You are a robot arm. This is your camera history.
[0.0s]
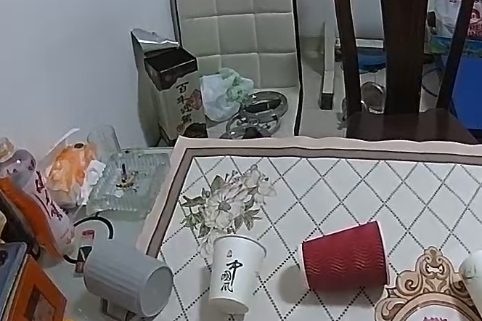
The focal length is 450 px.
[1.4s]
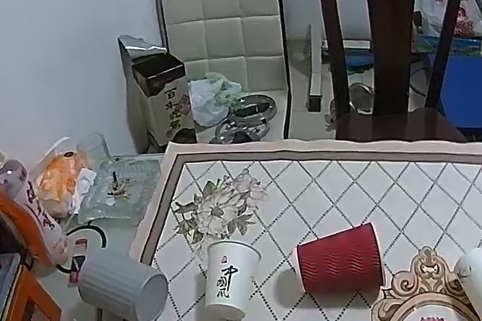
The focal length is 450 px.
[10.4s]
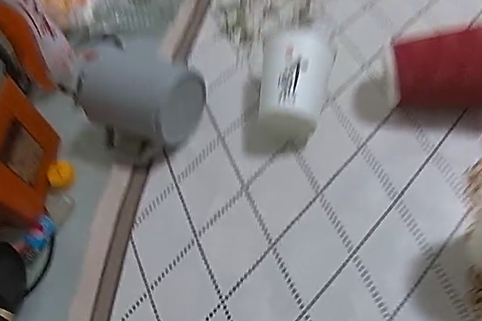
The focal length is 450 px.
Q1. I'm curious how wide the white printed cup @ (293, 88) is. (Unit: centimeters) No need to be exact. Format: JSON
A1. {"estimate_cm": 6}

